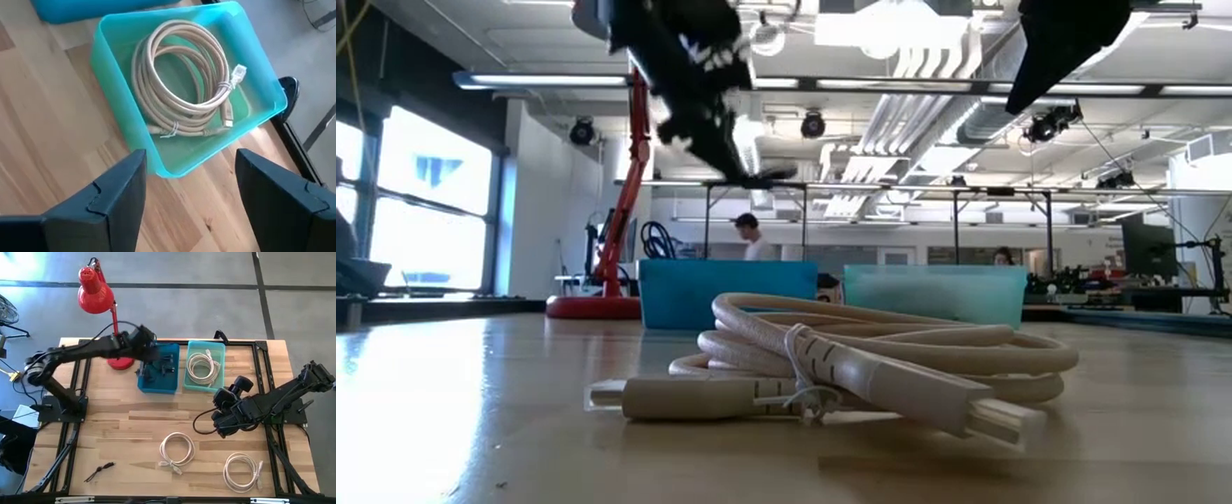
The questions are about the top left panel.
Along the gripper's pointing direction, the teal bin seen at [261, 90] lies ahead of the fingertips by 32.3 cm.
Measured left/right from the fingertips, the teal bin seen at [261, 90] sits 13.9 cm right.
